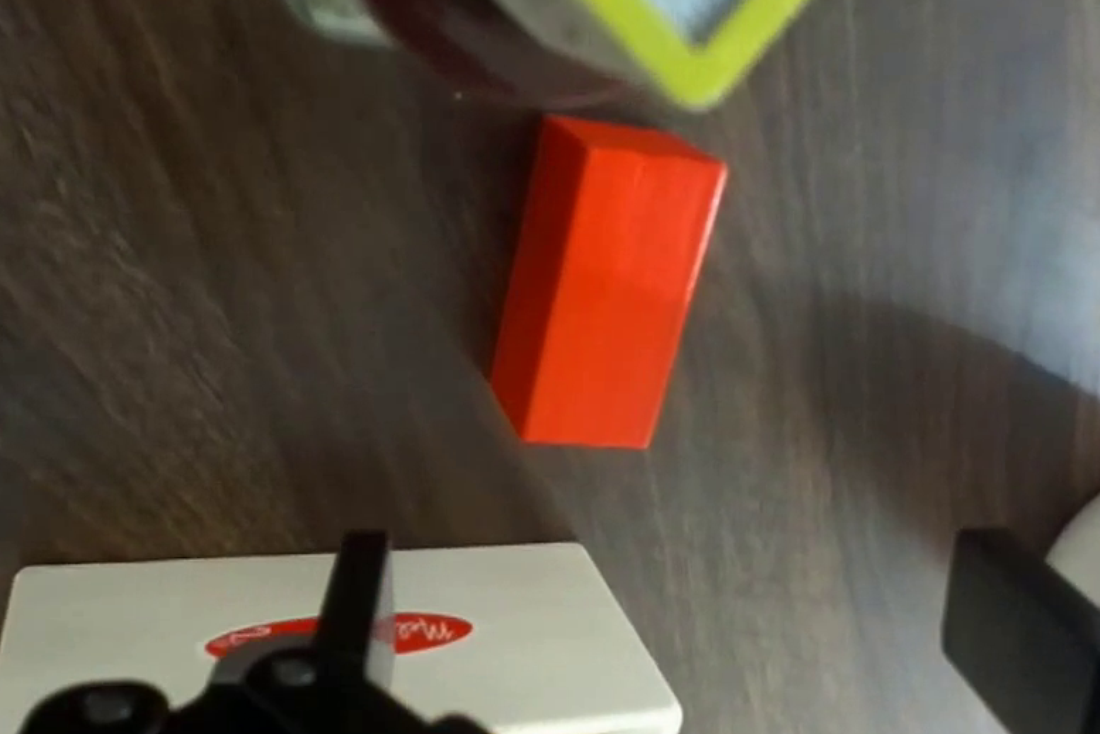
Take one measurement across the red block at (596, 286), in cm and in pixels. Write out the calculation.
Actual size: about 3.7 cm
Edges: (513, 268), (687, 307)
Size in the image = sqrt((687 - 513)^2 + (307 - 268)^2) = 178 px
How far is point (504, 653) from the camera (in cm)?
22.5
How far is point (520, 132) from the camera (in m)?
0.210
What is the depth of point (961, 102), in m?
0.233
